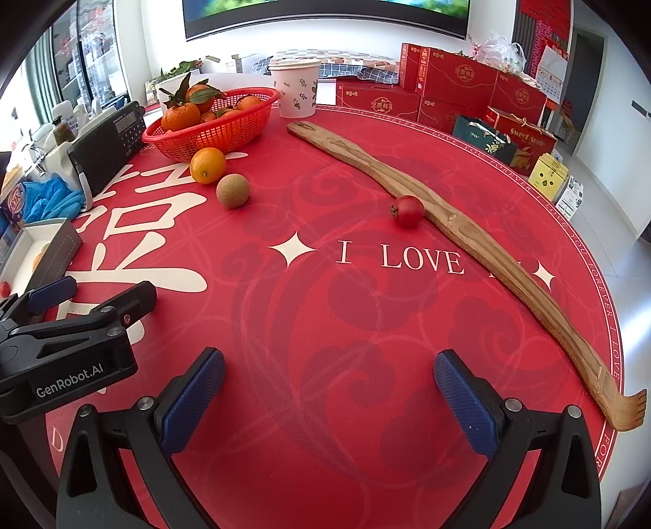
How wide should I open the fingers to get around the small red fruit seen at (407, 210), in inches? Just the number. 0.8
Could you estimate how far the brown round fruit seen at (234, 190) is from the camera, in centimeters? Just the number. 16.0
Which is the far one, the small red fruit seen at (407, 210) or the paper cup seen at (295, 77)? paper cup
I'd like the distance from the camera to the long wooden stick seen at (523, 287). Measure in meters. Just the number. 0.125
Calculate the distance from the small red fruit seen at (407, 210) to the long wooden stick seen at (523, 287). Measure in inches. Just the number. 3.7
